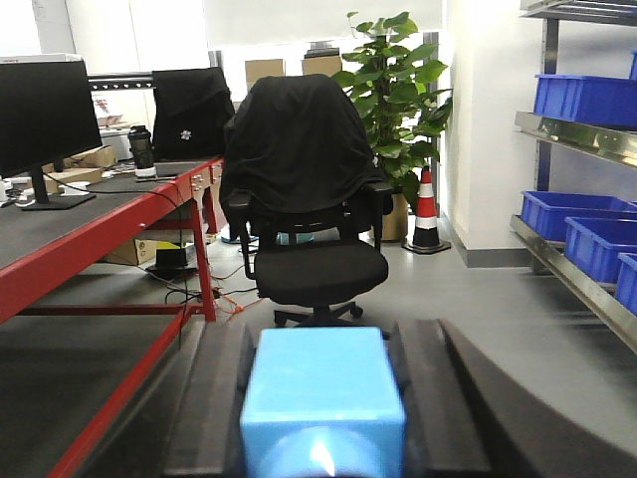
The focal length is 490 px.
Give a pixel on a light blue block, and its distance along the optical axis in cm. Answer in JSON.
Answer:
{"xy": [320, 398], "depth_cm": 8.3}

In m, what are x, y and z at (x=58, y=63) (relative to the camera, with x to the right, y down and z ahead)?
(-0.865, -0.532, 1.663)

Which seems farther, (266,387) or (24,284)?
(24,284)

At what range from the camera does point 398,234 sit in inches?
124.08

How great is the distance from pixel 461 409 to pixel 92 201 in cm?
180.4

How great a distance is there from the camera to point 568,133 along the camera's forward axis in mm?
1867

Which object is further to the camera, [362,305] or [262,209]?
[362,305]

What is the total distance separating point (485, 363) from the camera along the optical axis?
8.9cm

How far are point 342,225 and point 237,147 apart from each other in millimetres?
542

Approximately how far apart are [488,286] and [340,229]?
0.893 m

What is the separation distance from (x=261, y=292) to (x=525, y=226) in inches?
52.66

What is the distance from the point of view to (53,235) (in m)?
1.341

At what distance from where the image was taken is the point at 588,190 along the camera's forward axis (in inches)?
98.78

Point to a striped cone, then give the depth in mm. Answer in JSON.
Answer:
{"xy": [427, 209], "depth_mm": 2959}

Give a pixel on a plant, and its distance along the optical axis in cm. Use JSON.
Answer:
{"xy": [392, 89], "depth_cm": 287.5}

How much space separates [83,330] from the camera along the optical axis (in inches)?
95.05

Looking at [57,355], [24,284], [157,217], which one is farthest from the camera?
[57,355]

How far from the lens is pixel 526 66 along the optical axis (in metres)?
2.372

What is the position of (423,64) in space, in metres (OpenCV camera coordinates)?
(0.640, -0.961, 3.006)

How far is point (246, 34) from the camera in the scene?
3.439 m
